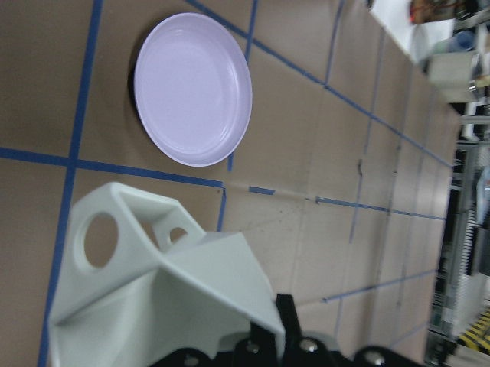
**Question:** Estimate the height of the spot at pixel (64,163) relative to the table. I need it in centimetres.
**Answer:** 0.0 cm

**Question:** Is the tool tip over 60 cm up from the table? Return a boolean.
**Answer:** false

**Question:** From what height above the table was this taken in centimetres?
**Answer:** 39.7 cm

